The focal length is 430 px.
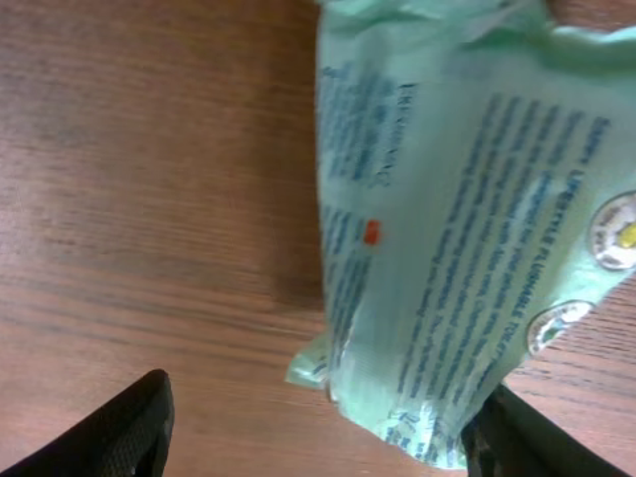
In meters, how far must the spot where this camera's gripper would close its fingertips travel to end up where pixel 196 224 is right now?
0.063

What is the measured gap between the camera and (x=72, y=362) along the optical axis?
176mm

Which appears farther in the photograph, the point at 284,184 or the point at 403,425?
the point at 284,184

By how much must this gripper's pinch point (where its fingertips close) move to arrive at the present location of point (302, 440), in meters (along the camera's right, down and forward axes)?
(-0.005, 0.061, 0.108)

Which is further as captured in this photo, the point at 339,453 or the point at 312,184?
the point at 339,453

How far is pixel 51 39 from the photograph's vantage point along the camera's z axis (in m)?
0.099

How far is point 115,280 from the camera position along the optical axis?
14.6cm

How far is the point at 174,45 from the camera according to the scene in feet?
0.326

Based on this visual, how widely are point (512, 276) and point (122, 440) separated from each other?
0.237 ft

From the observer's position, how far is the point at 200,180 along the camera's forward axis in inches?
4.75

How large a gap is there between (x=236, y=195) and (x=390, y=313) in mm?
60

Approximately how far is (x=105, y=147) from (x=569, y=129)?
0.109 meters

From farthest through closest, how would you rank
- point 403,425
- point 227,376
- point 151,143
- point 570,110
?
point 227,376 > point 151,143 > point 403,425 > point 570,110

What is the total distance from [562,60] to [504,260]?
3.6 centimetres

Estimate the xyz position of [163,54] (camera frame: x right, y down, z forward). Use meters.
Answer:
(-0.037, -0.044, 0.101)

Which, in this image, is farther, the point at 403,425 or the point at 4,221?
the point at 4,221

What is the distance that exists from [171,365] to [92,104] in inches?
4.24

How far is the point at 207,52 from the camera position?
10.0 cm

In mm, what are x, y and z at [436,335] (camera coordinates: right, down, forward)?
(22, 18, 81)

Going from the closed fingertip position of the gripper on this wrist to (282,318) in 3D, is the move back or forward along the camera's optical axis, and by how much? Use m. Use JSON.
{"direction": "forward", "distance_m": 0.059}

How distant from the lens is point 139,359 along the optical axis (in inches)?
6.79

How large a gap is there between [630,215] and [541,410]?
0.140 metres

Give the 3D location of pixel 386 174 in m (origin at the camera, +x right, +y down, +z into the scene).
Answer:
(0.013, -0.012, 0.081)

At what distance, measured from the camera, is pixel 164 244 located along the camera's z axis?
5.32 inches

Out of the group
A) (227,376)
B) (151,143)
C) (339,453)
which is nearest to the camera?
(151,143)

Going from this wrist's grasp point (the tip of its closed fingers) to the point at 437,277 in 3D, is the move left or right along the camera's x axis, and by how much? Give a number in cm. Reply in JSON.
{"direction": "right", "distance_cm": 2.4}

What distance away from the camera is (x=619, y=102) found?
6.7cm
